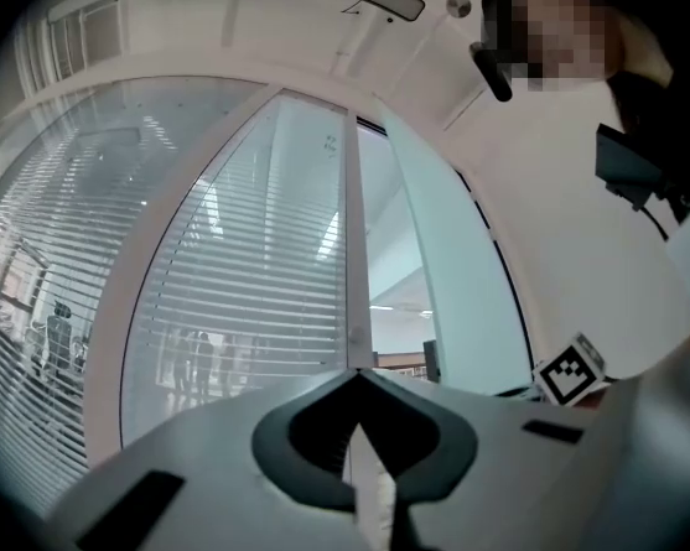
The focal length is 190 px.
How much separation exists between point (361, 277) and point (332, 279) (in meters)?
0.063

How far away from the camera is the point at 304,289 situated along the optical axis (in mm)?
376

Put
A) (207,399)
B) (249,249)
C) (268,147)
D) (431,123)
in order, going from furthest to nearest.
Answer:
(431,123), (268,147), (249,249), (207,399)

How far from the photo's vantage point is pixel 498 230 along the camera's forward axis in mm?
955

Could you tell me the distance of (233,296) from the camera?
12.54 inches

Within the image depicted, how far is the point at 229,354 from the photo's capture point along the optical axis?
278mm

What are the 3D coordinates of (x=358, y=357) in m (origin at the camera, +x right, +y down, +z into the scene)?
(0.024, 0.155, 0.333)

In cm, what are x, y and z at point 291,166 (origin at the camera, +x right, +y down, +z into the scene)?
(-16.3, -32.7, 50.9)

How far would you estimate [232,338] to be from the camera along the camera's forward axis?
0.290 meters

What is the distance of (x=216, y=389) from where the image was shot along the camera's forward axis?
0.809 feet

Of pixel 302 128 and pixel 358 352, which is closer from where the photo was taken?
pixel 358 352

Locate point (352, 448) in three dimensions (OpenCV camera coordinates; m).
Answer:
(0.008, 0.320, 0.269)

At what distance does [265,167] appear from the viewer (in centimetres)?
47.0

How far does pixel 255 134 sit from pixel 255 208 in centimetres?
34.4

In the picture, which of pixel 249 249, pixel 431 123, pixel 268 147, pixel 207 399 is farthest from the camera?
pixel 431 123

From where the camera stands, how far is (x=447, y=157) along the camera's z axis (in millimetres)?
1191

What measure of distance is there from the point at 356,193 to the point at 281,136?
13.80 inches

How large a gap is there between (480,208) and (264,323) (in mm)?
1367

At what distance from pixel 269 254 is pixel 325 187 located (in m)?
0.276

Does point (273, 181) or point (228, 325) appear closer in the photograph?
point (228, 325)

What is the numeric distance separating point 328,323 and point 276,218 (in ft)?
0.880

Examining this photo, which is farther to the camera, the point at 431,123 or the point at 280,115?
the point at 431,123

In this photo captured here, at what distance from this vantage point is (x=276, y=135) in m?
0.549
